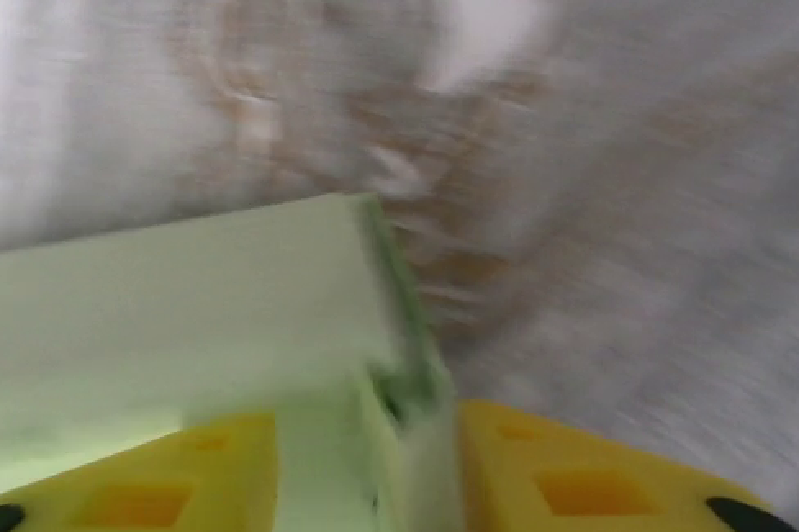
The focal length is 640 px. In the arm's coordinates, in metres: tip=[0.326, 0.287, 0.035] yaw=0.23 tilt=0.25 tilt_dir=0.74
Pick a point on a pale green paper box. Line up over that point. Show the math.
Pale green paper box: at (108, 303)
Going straight down, the gripper lands at: (363, 432)
Error right in the picture ~ -0.032 m
Error up in the picture ~ 0.027 m
Picture right, in the arm's axes = (cos(yaw), sin(yaw)) = (cos(0.23), sin(0.23)) = (0.974, 0.228)
Picture up, in the arm's axes = (-sin(yaw), cos(yaw)) = (-0.228, 0.974)
Move = error right * picture right + error up * picture up = -0.032 * (0.974, 0.228) + 0.027 * (-0.228, 0.974) = (-0.037, 0.019) m
New position = tip + move = (0.326, 0.287) + (-0.037, 0.019) = (0.289, 0.306) m
Length of the move = sqrt((-0.037)**2 + 0.019**2) = 0.042 m
Lined up before the move (within 0.02 m)? 0.042 >= 0.02, so no
